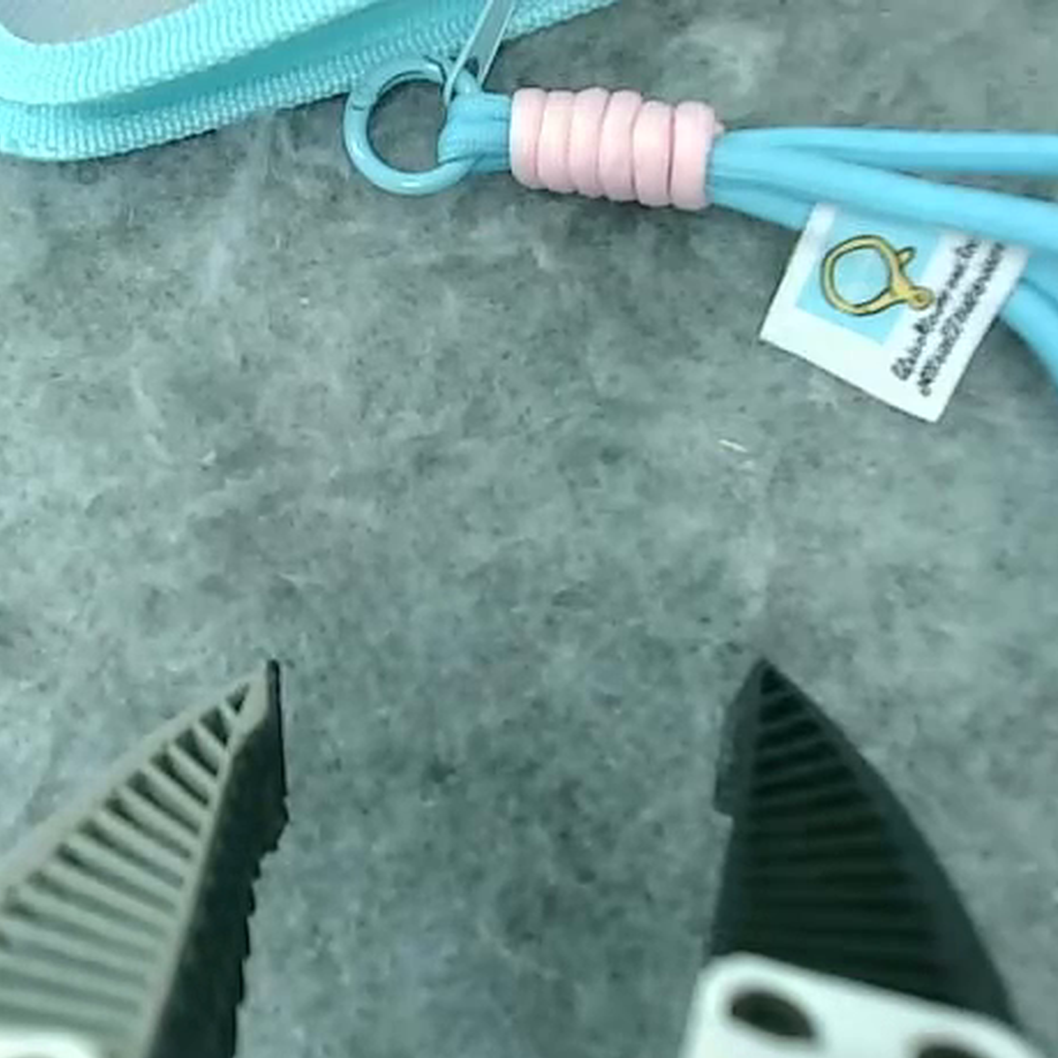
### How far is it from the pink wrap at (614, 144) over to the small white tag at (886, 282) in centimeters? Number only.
4.3

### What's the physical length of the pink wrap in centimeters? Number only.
2.8

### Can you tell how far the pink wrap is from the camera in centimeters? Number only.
14.7

